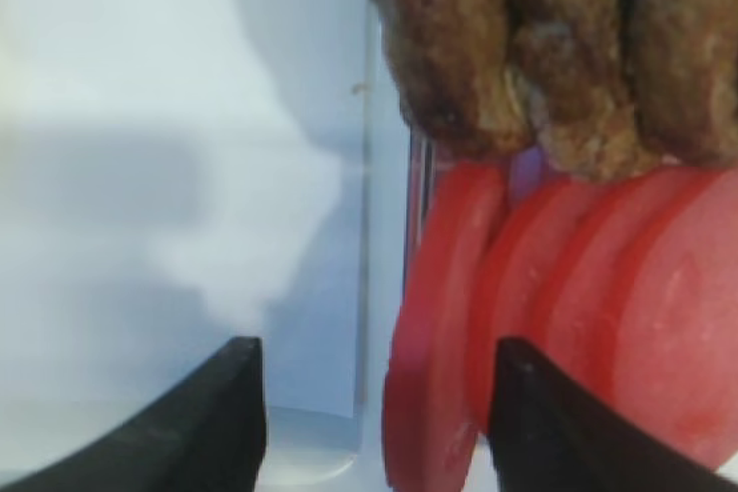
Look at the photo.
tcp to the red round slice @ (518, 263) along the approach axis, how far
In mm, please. Close to 32 mm.
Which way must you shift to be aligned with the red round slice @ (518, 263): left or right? Right.
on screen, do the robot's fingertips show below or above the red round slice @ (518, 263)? The robot's fingertips appear below the red round slice @ (518, 263) in the frame.
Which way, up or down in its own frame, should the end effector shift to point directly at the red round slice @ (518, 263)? Go up.
